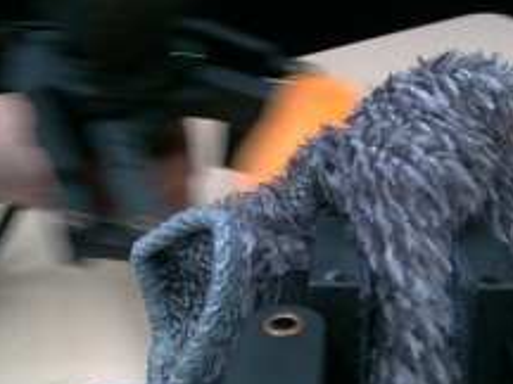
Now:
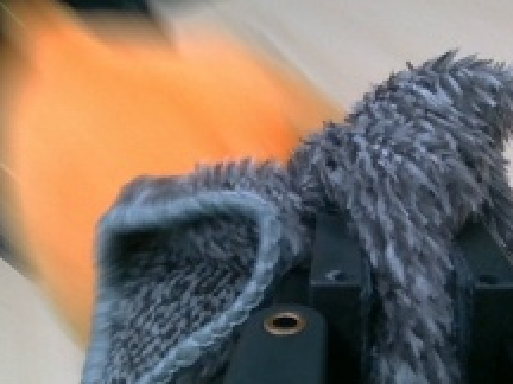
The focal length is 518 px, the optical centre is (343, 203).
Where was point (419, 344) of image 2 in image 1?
moved
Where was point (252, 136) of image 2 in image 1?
hidden
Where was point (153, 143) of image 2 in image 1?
hidden
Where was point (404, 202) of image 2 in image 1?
moved
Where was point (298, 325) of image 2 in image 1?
on the gripper
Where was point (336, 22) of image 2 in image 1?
hidden
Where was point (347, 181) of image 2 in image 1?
moved
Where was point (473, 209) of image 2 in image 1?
on the gripper
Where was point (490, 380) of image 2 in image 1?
on the gripper
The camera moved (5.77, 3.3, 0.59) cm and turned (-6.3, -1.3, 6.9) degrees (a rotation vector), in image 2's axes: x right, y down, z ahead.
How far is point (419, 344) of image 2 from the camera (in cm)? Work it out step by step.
Match in image 1: it moved, so can't triangulate
Depth by eye ≈ 7.6 cm
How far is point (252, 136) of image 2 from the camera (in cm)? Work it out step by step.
Match in image 1: hidden, so can't triangulate
Depth by eye ≈ 13.8 cm
